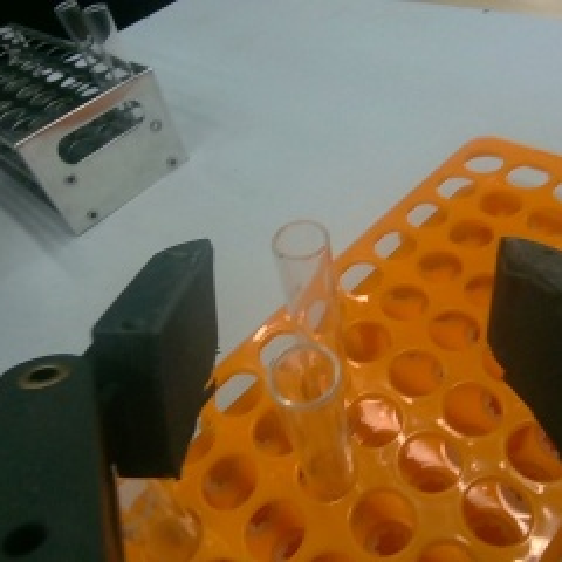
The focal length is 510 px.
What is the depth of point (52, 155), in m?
0.316
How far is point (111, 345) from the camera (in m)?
0.071
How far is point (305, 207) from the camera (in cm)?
32.4
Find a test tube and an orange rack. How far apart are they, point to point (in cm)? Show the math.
Test tube: pixel (298, 244), depth ≈ 13.4 cm
Orange rack: pixel (469, 495), depth ≈ 14.6 cm
Offset in the image plane ≈ 8.6 cm
Depth offset = 14.6 − 13.4 = 1.2 cm
Total distance = √(offset in the image plane² + depth offset²) = √(8.6² + 1.2²) = 8.7 cm
